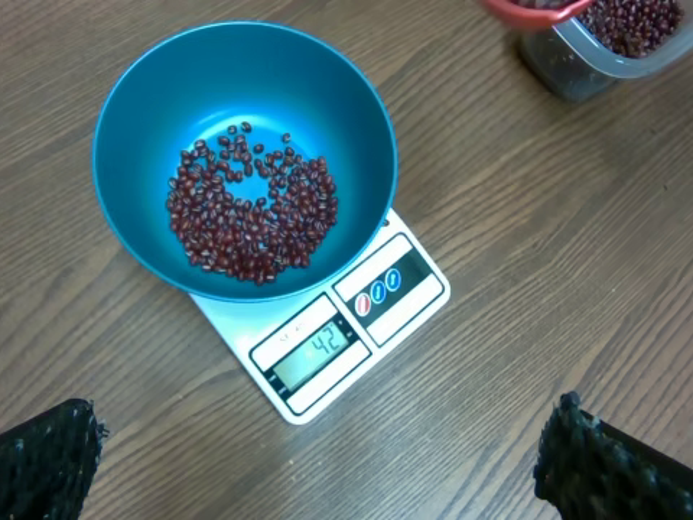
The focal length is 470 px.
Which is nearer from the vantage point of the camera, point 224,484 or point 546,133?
point 224,484

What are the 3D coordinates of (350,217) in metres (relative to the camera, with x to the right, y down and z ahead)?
(0.002, -0.028, 0.314)

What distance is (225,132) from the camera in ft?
1.061

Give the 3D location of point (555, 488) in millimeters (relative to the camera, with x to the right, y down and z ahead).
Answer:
(42, 47, 96)

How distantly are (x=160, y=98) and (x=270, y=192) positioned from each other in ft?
0.292

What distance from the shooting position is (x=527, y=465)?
1.131 ft

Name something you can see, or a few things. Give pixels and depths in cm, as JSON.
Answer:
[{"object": "white scale", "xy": [400, 282], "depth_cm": 34.1}, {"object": "blue bowl", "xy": [152, 130], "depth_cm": 29.2}]

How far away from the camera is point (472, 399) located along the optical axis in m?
0.349

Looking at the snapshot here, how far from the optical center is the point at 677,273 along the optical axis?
0.403 meters

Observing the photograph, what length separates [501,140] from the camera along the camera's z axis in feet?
1.326

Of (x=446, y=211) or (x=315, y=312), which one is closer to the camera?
(x=315, y=312)

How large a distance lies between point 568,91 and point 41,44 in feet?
1.426

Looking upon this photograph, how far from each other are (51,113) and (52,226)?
3.59 inches

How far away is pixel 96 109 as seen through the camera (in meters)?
0.355

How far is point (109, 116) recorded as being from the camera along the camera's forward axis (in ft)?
0.819

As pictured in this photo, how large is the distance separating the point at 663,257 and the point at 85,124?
0.482 metres

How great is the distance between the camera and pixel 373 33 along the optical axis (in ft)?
1.342

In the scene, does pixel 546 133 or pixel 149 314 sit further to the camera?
pixel 546 133
